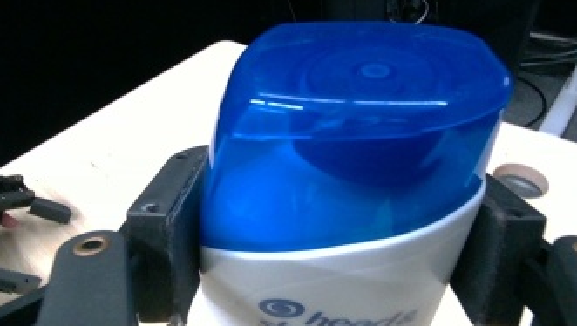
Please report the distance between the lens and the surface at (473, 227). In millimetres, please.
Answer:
79 millimetres
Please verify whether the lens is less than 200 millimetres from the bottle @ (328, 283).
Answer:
yes
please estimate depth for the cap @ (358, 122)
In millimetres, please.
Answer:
58 millimetres
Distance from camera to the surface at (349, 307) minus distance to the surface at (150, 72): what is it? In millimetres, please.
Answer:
-1096 millimetres
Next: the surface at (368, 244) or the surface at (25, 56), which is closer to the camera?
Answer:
the surface at (368, 244)
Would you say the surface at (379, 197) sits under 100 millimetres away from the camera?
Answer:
yes
